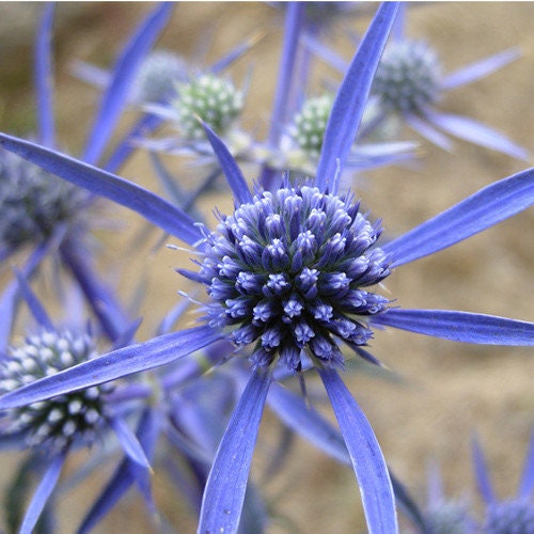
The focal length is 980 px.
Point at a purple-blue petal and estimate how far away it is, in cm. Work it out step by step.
Position in the image: (477, 134)
Endpoints: (427, 113), (529, 155)
Apparent size = √((529 - 427)² + (155 - 113)²) = 110 px
Real size ≈ 1.4 cm
Distance from the camera = focal length × real size / apparent size = 980 × 1.4 / 110 = 12.5 cm
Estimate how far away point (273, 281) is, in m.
0.09
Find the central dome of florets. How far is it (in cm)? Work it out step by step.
Position in the image: (294, 276)
Endpoints: (208, 288), (388, 261)
Apparent size = √((388 - 208)² + (288 - 261)²) = 182 px
Real size ≈ 1.8 cm
Distance from the camera = focal length × real size / apparent size = 980 × 1.8 / 182 = 9.7 cm
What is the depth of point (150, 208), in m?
0.10
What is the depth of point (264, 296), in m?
0.10
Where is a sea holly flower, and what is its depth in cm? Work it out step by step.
Position in the image: (426, 92)
Endpoints: (379, 66), (527, 152)
Apparent size = √((527 - 379)² + (152 - 66)²) = 171 px
Real size ≈ 2.3 cm
Distance from the camera = focal length × real size / apparent size = 980 × 2.3 / 171 = 13.2 cm
